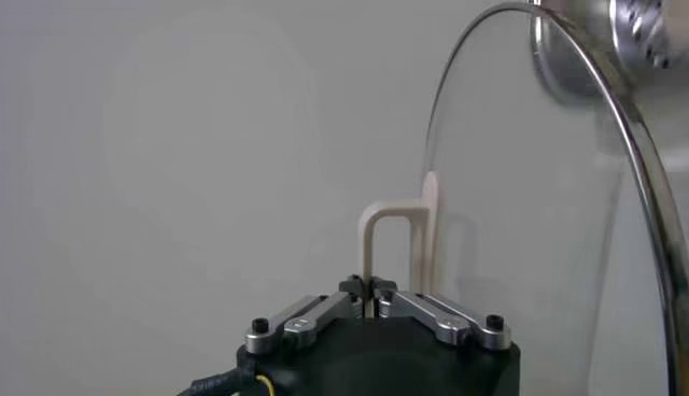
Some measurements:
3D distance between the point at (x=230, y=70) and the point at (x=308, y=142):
16.7 cm.
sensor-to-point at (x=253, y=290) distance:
57.8 cm.
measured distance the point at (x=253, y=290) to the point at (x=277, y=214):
13.2 cm.
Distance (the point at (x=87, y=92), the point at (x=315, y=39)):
39.2 cm.
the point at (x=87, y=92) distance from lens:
58.0 cm.
